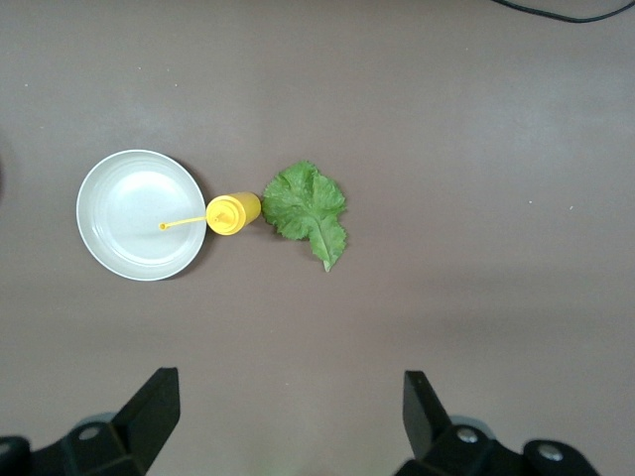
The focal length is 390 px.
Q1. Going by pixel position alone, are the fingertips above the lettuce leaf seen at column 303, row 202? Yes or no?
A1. No

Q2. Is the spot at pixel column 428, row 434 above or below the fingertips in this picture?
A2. Below

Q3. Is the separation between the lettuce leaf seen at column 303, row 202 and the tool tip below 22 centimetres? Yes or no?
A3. No

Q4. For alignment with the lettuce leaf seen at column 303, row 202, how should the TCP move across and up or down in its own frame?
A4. Left by 1.1 centimetres and up by 6.6 centimetres

